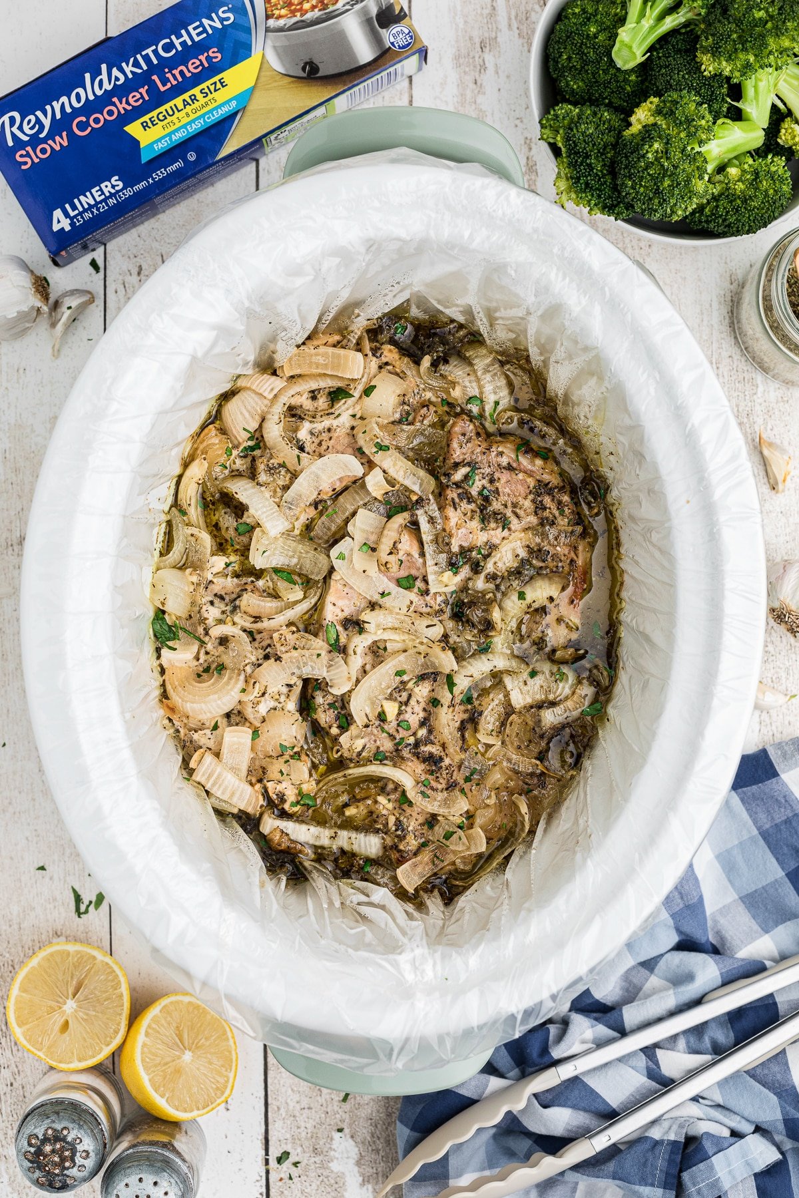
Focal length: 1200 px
### In this picture, how far from the camera is the sliced onion at (x=326, y=836)?
The camera is separated from the sliced onion at (x=326, y=836) by 53.7 cm.

### How far does the camera sit from the slow cooker at (x=676, y=613)?
From the viewpoint of this photo, the slow cooker at (x=676, y=613) is 47.0 cm away.

### I need to know: is the surface at (x=106, y=630) nearer the camera than the lemon half at (x=180, y=1059) is? (yes/no)
yes

